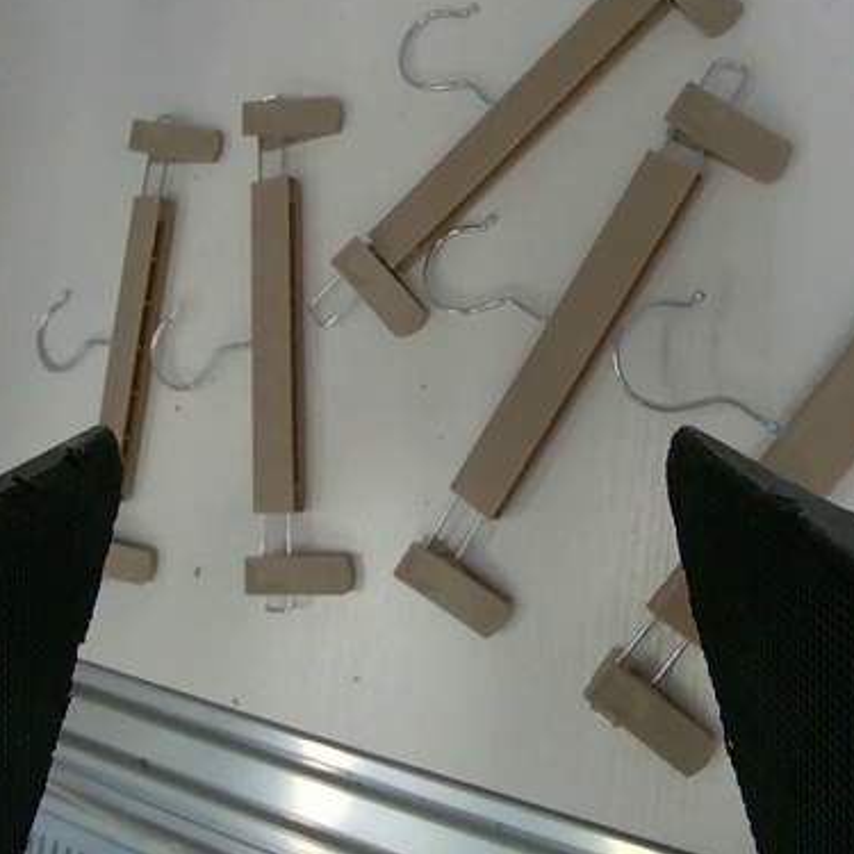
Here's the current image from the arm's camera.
<question>In a photo editor, should I drag the silver hook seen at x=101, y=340 left or right to bring it horizontally closer to the wooden bar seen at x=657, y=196?
[A] right
[B] left</question>
<answer>[A]</answer>
<question>Imagine showing someone this image flipped left-to-right; which object would they see farther left, the wooden bar or the silver hook?
[A] the silver hook
[B] the wooden bar</question>
<answer>[B]</answer>
<question>Measuring in pixels up from the bottom edge of the photo, is the wooden bar at a lesser height than the silver hook?
[A] no
[B] yes</question>
<answer>[A]</answer>
<question>With image rows numbered from the top starting at zero, is the row number of the silver hook larger than that of the wooden bar?
[A] no
[B] yes</question>
<answer>[B]</answer>
